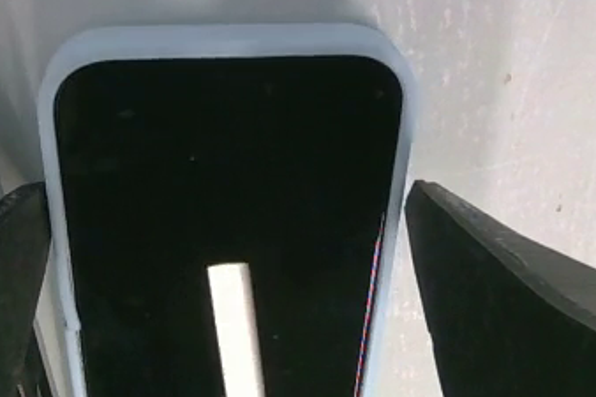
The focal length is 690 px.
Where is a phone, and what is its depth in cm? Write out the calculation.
Position in the image: (226, 279)
Edges: (59, 276), (387, 271)
Span in the image = √((387 - 59)² + (276 - 271)²) = 328 px
True span ≈ 7.6 cm
Distance from the camera = focal length · true span / span in the image = 690 · 7.6 / 328 = 16.0 cm
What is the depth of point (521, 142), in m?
0.16
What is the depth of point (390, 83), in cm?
13.9
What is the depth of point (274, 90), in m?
0.14
